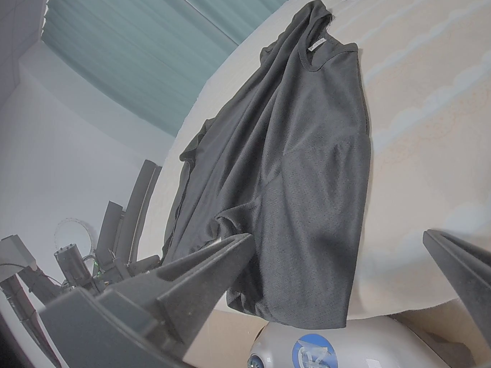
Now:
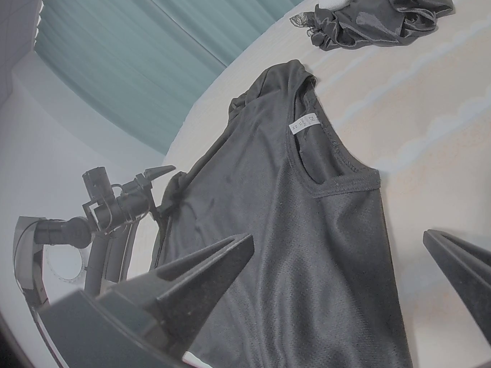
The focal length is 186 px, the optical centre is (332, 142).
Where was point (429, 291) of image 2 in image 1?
[477, 88]
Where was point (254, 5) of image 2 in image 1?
out of view
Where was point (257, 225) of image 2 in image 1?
[310, 107]
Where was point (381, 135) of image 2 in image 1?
[415, 26]
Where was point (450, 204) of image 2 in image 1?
[473, 44]
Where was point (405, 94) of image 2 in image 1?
[427, 6]
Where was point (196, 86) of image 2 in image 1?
[207, 66]
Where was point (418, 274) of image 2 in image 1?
[465, 80]
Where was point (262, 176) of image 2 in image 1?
[310, 77]
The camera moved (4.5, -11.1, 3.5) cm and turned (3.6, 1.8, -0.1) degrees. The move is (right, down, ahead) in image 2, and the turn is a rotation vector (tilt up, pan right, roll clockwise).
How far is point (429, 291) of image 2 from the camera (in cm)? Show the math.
In image 1: (477, 88)
Lens distortion: too large to triangulate
Depth by eye ~ 7.7 cm
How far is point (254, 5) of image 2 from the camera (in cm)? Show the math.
In image 1: out of view, so can't triangulate
Depth by eye ~ 116.9 cm
